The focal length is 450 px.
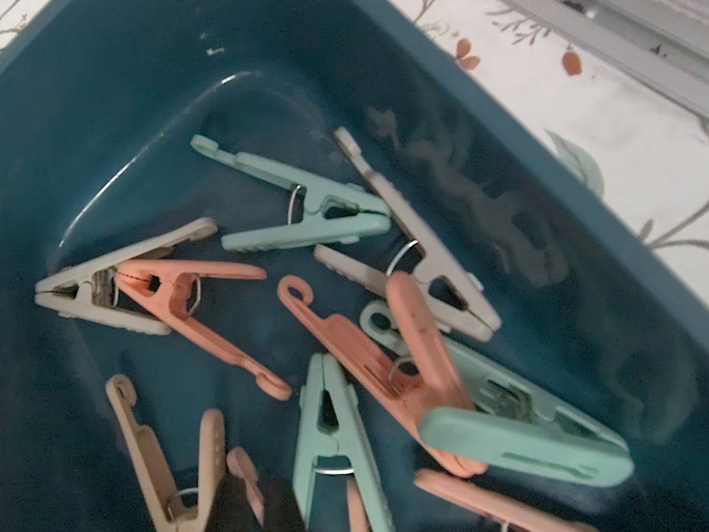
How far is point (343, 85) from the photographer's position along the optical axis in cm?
14.7

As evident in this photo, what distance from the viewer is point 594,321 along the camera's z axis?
0.12 m

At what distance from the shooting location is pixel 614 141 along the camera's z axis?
6.50 inches

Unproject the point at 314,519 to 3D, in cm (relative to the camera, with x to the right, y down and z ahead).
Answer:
(-1.4, 7.8, 15.3)

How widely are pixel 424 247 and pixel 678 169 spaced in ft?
0.26

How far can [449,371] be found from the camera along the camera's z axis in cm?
13.9

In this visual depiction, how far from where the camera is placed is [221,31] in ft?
0.50

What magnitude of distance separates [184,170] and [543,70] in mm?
133

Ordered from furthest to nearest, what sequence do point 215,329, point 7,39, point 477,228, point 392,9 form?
point 7,39, point 215,329, point 477,228, point 392,9

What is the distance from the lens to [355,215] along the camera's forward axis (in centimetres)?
15.8

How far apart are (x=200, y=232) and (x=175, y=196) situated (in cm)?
2.2

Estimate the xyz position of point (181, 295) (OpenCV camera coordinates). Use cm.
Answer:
(-6.3, 1.0, 15.5)

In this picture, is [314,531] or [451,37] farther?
[451,37]

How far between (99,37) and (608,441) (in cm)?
18.7

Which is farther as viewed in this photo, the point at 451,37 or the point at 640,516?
the point at 451,37

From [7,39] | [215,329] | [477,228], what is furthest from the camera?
[7,39]

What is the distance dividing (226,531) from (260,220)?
0.11 meters

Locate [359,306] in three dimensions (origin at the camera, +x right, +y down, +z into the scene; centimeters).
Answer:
(0.0, 1.3, 16.0)

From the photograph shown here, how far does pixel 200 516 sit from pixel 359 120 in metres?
0.13

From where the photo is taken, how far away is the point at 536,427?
13.3 centimetres

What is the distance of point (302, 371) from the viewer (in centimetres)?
16.0

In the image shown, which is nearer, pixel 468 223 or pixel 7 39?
pixel 468 223

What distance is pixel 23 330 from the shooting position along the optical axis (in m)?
0.15
